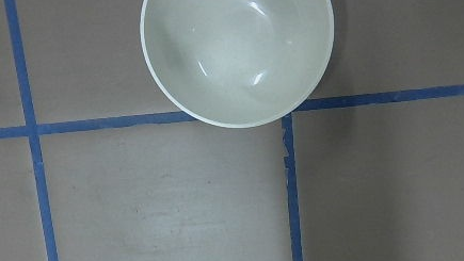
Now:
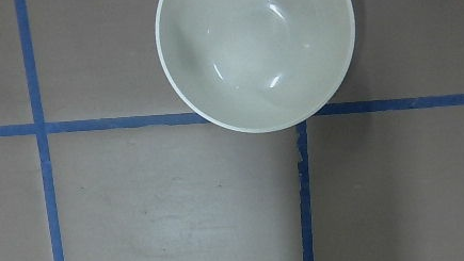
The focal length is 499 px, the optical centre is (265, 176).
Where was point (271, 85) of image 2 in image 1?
[255, 82]
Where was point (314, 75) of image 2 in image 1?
[296, 70]
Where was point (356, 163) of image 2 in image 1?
[342, 157]
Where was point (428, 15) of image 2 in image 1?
[407, 10]
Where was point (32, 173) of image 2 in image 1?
[25, 173]
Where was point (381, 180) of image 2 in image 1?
[366, 173]
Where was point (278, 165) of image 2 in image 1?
[266, 160]
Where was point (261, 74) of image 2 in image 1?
[245, 71]
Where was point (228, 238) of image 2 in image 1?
[219, 233]
